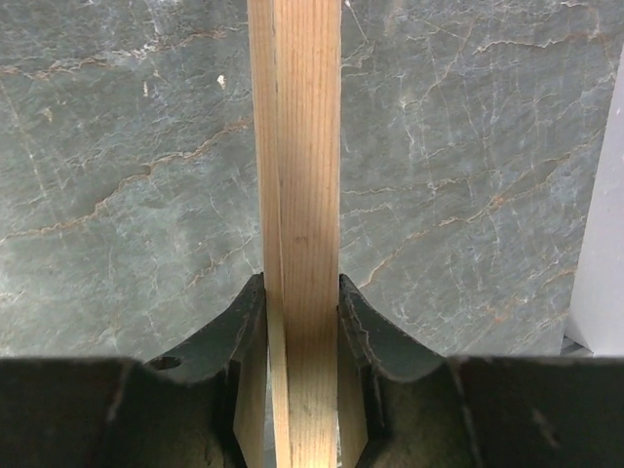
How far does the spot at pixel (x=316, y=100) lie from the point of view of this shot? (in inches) 3.9in.
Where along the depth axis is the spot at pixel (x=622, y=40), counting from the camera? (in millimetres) 287mm.
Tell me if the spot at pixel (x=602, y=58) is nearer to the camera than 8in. No.
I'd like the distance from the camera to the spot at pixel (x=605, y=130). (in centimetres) 34.0cm.
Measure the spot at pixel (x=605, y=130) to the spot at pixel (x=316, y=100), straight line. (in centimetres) 34.1cm.
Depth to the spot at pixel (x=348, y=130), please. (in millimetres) 225mm.
